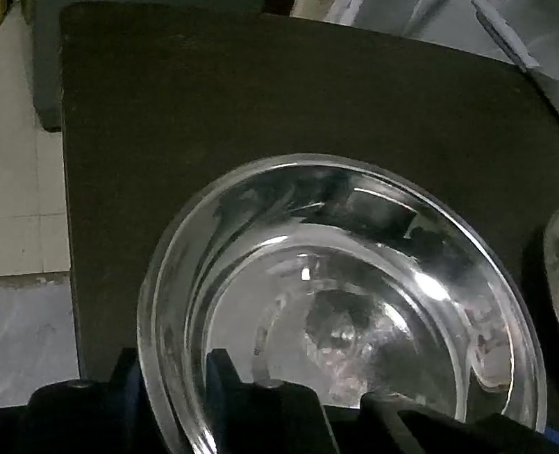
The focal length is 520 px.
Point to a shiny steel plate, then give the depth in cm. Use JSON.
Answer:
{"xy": [344, 316], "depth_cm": 20.1}

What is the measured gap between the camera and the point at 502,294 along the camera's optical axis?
8.17 inches

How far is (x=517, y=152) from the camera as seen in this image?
0.35 metres

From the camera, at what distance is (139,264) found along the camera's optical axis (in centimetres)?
19.3

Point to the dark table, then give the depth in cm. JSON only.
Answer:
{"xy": [275, 93], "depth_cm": 28.5}

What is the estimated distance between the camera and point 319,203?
0.696 ft

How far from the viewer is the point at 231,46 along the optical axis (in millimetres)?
299

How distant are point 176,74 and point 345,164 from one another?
0.372 ft

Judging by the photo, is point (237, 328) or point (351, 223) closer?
point (237, 328)

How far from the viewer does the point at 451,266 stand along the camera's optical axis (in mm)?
219

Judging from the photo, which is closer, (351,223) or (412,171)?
(351,223)

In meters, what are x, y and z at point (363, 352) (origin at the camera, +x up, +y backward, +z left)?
(-0.048, -0.196, -0.033)

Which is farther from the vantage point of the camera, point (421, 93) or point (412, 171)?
point (421, 93)

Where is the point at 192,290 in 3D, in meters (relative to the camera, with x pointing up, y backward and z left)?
(-0.021, -0.172, 0.029)

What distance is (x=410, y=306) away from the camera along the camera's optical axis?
21.5 centimetres

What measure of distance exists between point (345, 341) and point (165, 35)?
20.1 centimetres

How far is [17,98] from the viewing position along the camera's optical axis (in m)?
1.18

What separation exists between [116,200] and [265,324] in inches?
3.14

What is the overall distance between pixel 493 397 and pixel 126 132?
0.649ft
